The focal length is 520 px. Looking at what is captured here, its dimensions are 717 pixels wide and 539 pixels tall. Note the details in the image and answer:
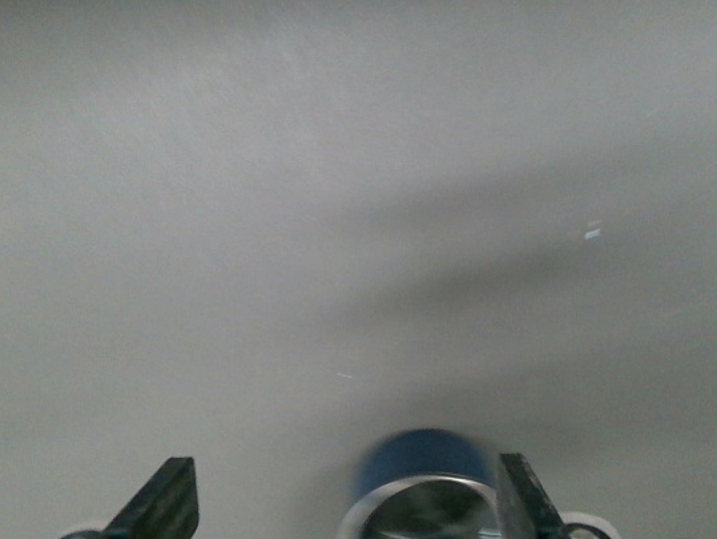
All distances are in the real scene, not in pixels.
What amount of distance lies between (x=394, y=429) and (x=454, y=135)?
31.4 centimetres

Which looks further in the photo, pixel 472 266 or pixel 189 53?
pixel 472 266

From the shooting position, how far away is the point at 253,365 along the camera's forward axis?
53.5cm

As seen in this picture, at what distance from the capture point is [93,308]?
0.52 meters

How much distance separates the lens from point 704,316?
51.8 centimetres

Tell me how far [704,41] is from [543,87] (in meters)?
0.14

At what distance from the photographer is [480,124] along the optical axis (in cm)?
46.6

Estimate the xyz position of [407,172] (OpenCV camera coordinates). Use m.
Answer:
(0.046, -0.089, 0.479)

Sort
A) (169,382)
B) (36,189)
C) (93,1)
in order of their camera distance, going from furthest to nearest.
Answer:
1. (169,382)
2. (36,189)
3. (93,1)

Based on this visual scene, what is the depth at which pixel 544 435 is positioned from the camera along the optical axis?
0.56 m

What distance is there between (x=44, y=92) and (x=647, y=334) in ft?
2.03

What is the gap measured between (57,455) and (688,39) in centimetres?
75.0

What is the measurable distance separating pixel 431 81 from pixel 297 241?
18.9 centimetres

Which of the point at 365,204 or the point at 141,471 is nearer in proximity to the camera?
the point at 365,204

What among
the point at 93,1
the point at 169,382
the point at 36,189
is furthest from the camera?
the point at 169,382

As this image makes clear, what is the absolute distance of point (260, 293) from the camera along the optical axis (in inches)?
20.21

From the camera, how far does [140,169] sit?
0.48 meters

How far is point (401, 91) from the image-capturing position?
0.46 meters

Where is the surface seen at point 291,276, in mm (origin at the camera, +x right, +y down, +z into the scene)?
(-64, 7, 508)

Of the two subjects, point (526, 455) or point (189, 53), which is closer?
point (189, 53)

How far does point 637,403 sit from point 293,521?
0.41 m

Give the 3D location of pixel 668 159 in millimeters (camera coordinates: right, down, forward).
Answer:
(291, -104, 473)

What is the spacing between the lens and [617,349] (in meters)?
0.53
